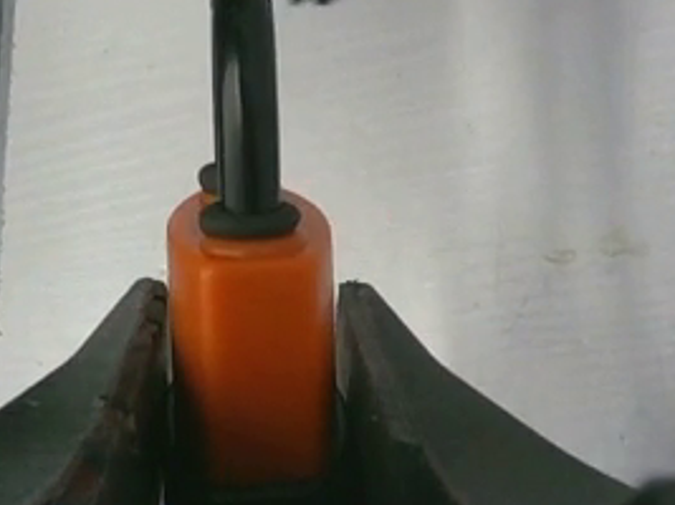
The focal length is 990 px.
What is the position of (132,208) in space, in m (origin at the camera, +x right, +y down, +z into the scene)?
(-0.064, -0.014, 0.302)

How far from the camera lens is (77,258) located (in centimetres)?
31.0

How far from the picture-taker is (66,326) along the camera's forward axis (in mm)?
307

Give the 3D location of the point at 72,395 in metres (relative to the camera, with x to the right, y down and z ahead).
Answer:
(-0.027, 0.014, 0.099)

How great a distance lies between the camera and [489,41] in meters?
0.253

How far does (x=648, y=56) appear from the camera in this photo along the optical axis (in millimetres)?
234

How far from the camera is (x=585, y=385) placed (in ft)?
0.756

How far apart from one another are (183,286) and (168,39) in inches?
8.44

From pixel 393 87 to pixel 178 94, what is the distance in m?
0.073

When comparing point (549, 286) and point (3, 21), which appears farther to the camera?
point (3, 21)

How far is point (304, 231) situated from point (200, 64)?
0.200 meters

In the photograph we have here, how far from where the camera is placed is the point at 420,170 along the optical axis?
0.258 m

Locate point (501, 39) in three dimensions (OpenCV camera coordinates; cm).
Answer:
(4.2, -5.5, 25.2)

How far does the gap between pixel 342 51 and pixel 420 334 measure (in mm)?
82

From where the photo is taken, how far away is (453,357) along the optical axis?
0.247 meters

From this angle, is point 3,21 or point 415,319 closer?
point 415,319

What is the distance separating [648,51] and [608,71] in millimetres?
10

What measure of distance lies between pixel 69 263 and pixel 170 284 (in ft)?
0.696

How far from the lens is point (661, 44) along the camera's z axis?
23.3 cm

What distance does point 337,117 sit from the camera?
0.891ft
